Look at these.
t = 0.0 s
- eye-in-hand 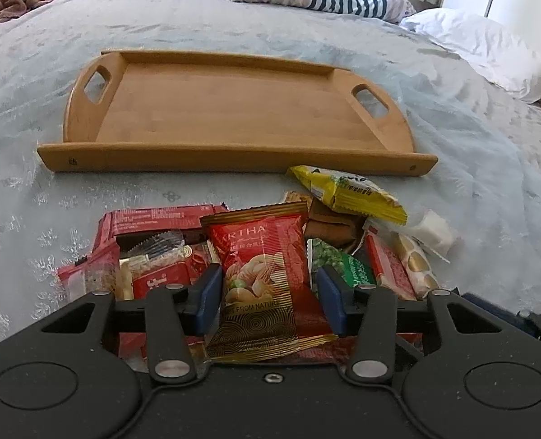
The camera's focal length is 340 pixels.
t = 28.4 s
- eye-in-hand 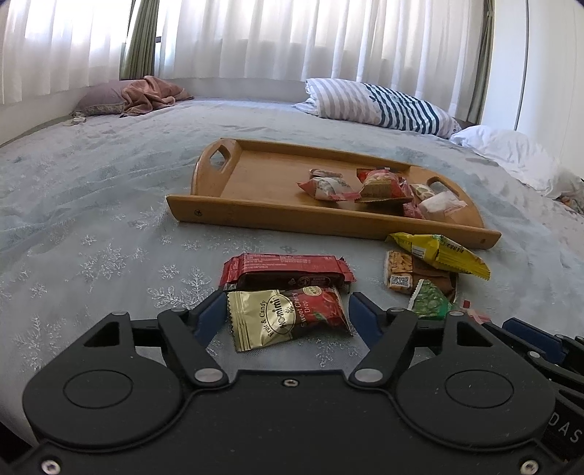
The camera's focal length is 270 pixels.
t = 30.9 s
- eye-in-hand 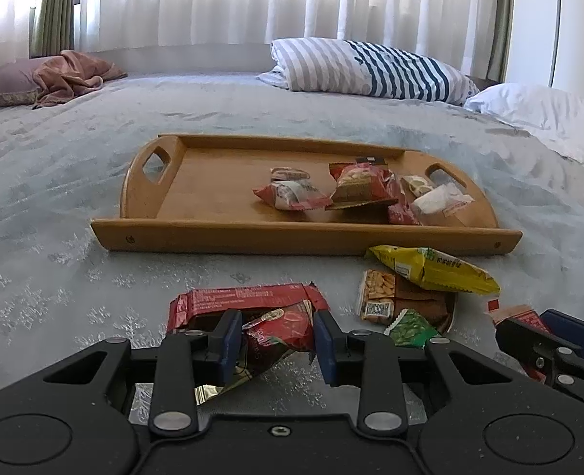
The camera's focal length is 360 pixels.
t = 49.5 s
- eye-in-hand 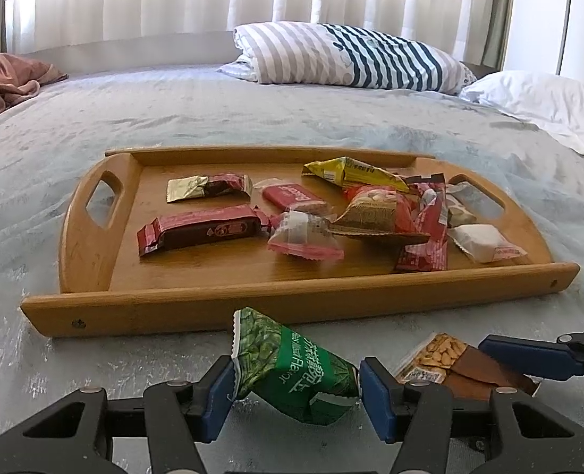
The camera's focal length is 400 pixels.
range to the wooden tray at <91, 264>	22 centimetres
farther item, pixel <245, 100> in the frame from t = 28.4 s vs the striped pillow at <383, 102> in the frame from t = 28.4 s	pixel <245, 100> in the frame from t = 28.4 s
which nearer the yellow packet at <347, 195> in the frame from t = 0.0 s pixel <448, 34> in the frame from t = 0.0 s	the yellow packet at <347, 195> in the frame from t = 0.0 s
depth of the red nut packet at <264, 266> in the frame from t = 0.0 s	15 centimetres
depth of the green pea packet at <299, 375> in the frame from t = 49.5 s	13 centimetres
